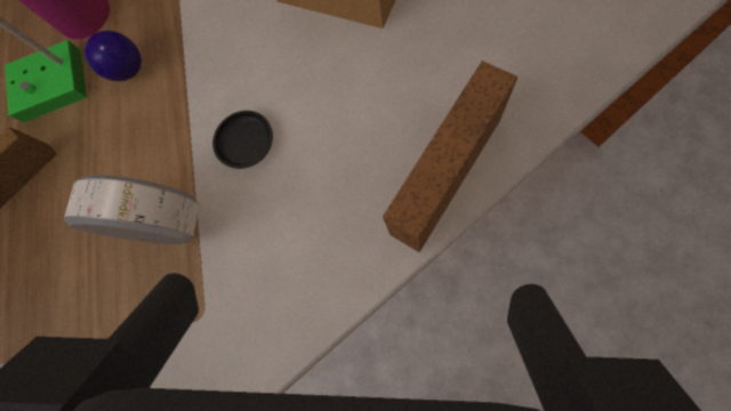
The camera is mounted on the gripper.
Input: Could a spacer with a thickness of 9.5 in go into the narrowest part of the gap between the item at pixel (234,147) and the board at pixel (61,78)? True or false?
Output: false
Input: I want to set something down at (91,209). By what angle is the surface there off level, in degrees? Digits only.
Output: 2
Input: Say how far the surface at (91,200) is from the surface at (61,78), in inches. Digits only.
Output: 8.1
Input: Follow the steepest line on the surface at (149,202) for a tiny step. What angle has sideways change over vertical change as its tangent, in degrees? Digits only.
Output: 43
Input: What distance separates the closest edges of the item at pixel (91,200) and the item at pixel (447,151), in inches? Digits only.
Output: 5.9
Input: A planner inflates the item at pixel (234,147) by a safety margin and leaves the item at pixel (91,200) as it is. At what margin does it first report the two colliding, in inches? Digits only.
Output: 1.6
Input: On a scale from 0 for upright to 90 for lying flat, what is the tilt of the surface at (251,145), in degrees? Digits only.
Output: 90
